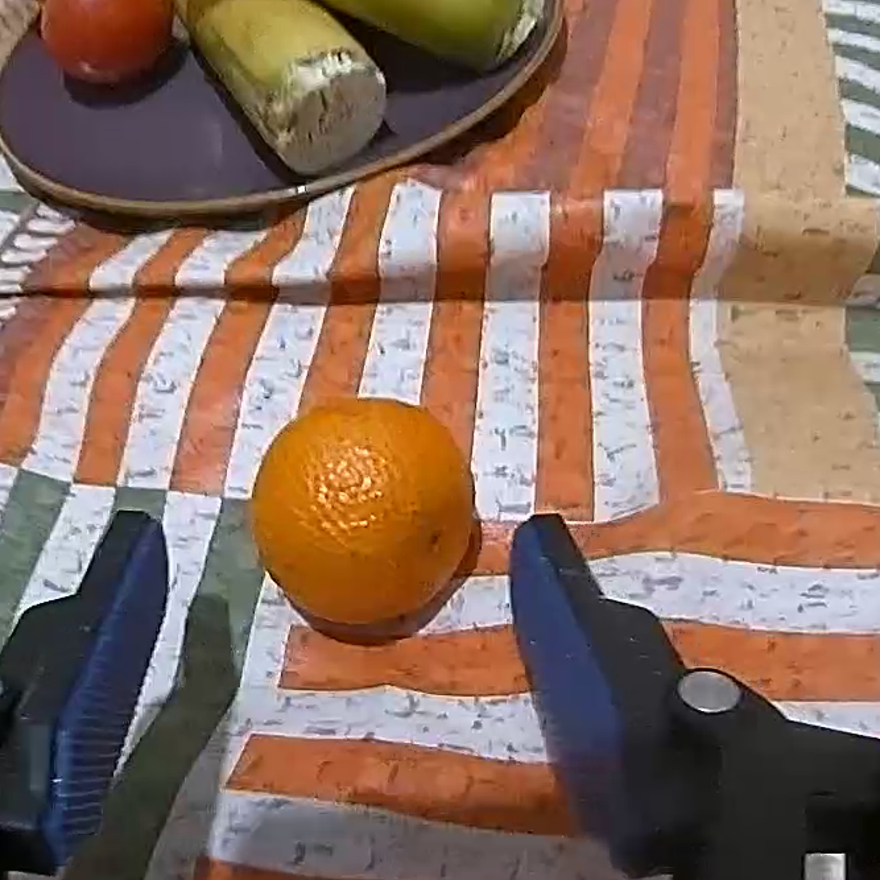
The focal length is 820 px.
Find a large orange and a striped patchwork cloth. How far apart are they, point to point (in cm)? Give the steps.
Large orange: at (367, 484), depth ≈ 12.4 cm
Striped patchwork cloth: at (814, 293), depth ≈ 16.8 cm
Gap in the image plane ≈ 11.3 cm
Depth gap = 16.8 − 12.4 = 4.4 cm
Straight-line distance = √(gap in the image plane² + depth gap²) = √(11.3² + 4.4²) = 12.1 cm
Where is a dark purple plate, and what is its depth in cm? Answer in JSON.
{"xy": [161, 144], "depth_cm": 24.2}
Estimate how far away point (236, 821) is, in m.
0.107
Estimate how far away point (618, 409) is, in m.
0.162
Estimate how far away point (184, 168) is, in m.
0.232
